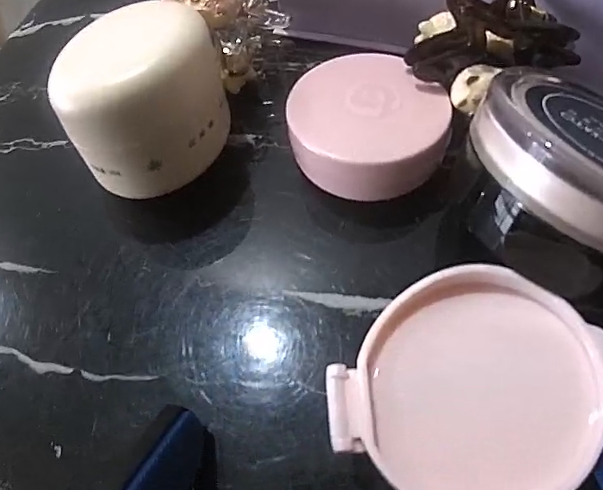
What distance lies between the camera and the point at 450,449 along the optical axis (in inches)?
3.62

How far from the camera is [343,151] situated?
13.3 centimetres

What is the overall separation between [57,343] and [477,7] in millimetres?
162

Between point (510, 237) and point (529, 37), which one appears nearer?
point (510, 237)

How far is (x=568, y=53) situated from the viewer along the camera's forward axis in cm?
13.9

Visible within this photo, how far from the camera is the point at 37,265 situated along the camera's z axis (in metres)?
0.155

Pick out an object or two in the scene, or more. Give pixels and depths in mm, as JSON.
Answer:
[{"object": "flat pink compact", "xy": [486, 393], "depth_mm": 97}, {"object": "cream cylinder", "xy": [142, 99], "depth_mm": 125}, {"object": "black marble table", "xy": [93, 313], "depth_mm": 142}, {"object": "pink round case", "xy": [372, 125], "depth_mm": 137}, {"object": "black lid", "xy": [582, 153], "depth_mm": 94}]

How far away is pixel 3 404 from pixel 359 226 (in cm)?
12.8

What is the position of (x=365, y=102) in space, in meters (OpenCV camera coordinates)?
(0.018, -0.043, 0.142)

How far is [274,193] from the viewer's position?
15.6 cm

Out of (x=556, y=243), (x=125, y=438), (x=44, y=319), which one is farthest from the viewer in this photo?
(x=44, y=319)

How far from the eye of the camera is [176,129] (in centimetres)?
13.8

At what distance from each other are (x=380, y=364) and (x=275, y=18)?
13.4 centimetres

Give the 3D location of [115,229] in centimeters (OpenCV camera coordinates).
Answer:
(-6.3, -0.6, 15.7)

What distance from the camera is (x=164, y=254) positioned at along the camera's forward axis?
15.0 centimetres

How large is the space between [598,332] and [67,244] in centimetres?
16.3

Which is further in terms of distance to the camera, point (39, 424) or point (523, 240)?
point (39, 424)

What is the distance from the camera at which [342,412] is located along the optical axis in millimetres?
99
